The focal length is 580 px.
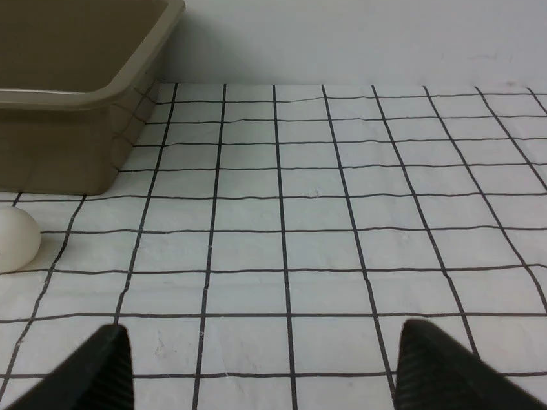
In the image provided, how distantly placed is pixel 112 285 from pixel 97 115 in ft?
0.36

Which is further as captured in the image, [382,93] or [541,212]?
[382,93]

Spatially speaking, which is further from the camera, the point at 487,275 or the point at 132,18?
the point at 132,18

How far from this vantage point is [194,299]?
33.9cm

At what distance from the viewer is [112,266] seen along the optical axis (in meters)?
0.36

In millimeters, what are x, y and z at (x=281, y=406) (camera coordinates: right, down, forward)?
(4, 97, 281)

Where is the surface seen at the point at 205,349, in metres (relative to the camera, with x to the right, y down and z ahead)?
(-0.036, 0.077, 0.309)

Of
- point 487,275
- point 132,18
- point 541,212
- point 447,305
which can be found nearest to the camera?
point 447,305

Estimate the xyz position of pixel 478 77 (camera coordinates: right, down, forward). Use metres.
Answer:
(0.198, -0.124, 0.581)

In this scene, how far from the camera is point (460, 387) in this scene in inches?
3.54

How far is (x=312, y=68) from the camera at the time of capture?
58.2 cm

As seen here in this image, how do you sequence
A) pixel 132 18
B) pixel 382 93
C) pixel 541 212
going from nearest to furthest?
pixel 541 212 < pixel 132 18 < pixel 382 93

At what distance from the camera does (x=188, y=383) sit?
0.955 ft

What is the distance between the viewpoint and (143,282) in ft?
1.15

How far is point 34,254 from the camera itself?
0.36 meters

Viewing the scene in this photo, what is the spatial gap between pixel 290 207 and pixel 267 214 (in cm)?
1.9

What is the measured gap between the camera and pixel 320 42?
56.7 centimetres

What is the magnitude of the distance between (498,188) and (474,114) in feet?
0.39

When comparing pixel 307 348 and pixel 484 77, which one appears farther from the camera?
pixel 484 77

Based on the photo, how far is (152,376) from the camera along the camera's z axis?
0.29m

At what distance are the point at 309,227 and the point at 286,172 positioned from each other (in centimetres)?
7.1

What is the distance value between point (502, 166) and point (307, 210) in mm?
165

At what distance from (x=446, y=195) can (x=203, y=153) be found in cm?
19.3
